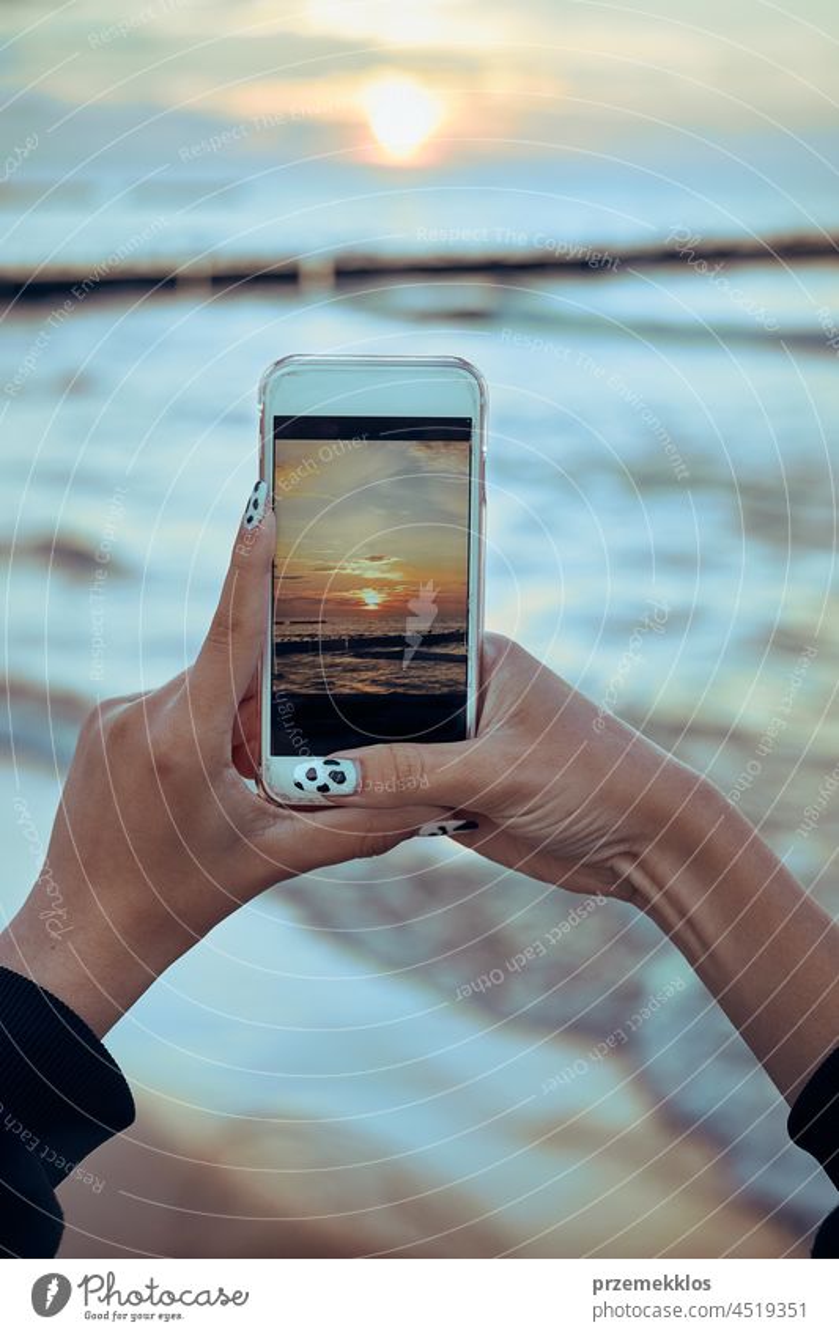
(1) Quick one: depth of the smartphone located at (x=370, y=557)? Reply in plain English.
Solution: Seen from the camera, the smartphone located at (x=370, y=557) lies at a depth of 806 millimetres.
(2) What width must the gripper clear to close on the smartphone located at (x=370, y=557)? Reply in plain English.
Solution: The smartphone located at (x=370, y=557) is roughly 65 millimetres across.
(3) how big is the smartphone located at (x=370, y=557) lengthwise
Reply in plain English.
Solution: Taking its longest dimension, the smartphone located at (x=370, y=557) measures about 140 millimetres.
